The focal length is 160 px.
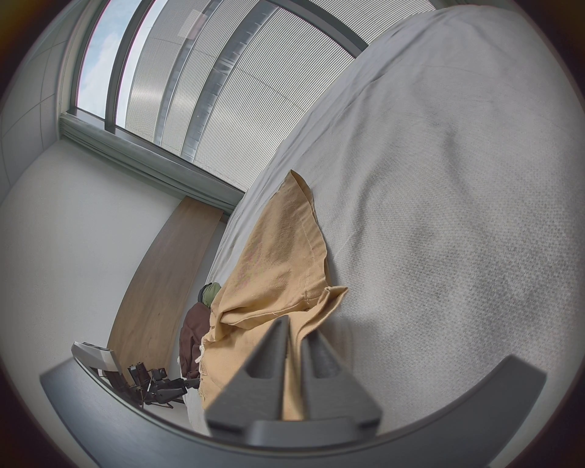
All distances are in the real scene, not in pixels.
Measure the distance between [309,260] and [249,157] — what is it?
4.011 feet

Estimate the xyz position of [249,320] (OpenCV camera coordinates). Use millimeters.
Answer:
(-44, 90, 149)

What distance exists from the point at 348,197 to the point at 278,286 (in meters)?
0.130

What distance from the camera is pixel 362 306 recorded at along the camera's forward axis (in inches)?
3.96

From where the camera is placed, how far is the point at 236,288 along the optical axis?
0.662ft

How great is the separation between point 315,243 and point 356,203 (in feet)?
0.194

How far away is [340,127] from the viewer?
26.3 centimetres

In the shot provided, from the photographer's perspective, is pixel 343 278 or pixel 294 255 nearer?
pixel 343 278

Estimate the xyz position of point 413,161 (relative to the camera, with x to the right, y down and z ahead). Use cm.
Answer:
(10.2, -6.1, 10.5)

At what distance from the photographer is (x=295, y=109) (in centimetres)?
89.9

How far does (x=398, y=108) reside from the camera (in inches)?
5.57

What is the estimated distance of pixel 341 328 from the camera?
4.16 inches

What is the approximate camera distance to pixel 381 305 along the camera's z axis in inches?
3.49

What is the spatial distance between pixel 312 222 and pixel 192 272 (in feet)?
3.600

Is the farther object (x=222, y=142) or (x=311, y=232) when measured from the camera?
(x=222, y=142)

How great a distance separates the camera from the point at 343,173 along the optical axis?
0.623 ft

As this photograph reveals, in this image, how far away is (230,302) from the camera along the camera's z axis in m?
0.186

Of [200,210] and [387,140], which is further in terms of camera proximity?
[200,210]

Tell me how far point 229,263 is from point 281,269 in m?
0.426

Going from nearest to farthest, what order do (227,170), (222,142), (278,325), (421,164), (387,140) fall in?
(278,325) → (421,164) → (387,140) → (222,142) → (227,170)

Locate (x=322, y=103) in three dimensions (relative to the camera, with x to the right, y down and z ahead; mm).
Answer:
(125, -524, 517)

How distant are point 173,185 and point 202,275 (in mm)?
825

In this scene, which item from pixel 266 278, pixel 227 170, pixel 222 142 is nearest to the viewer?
pixel 266 278
